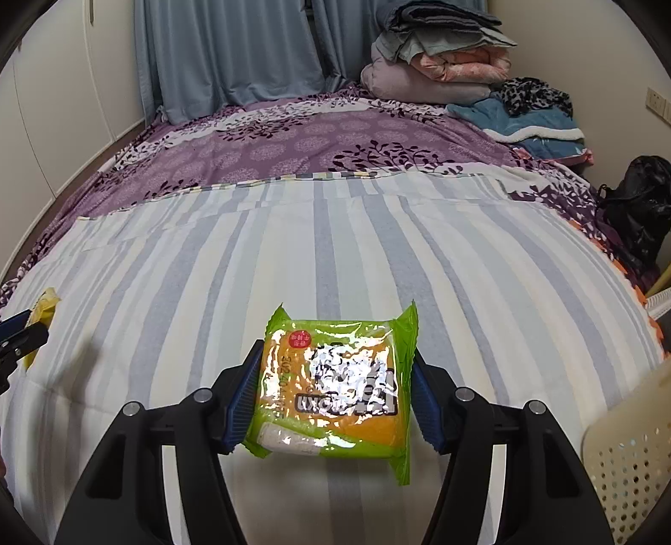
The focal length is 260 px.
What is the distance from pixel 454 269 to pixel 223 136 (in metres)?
0.85

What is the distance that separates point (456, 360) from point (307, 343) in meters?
0.11

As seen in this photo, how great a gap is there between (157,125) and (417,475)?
1.61m

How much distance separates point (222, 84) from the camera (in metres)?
0.97

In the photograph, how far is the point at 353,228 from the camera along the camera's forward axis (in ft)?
0.92

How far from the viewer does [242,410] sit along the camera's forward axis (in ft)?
0.25

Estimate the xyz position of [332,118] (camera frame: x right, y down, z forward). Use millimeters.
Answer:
(-11, -528, 786)

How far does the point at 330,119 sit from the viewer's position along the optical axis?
0.78 m

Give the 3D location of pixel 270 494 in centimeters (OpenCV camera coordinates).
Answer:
(-3.7, 12.7, 10.6)

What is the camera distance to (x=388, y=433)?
80 mm

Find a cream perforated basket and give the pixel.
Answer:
(632, 464)

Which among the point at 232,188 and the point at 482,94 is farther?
the point at 482,94

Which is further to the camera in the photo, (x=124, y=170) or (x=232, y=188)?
(x=124, y=170)

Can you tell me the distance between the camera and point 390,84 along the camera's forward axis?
0.88 metres

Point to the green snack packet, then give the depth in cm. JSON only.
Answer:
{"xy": [335, 379], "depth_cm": 9.5}

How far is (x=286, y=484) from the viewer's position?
0.366 feet

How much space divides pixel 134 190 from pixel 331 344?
31.41 inches

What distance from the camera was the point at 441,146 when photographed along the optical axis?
2.046ft

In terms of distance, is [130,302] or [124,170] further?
[124,170]
